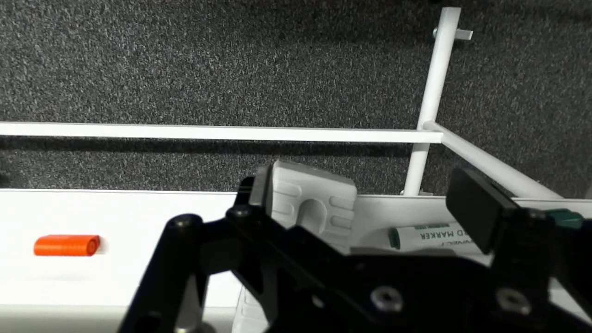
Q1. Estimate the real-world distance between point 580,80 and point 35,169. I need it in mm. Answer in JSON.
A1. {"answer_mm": 1587}

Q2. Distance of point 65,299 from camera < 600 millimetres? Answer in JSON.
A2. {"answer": true}

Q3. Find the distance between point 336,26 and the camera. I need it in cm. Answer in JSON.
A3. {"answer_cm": 81.3}

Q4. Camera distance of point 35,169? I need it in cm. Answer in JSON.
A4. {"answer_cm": 96.2}

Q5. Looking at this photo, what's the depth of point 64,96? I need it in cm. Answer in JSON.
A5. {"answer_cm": 88.0}

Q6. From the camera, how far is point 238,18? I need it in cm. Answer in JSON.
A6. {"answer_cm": 80.6}

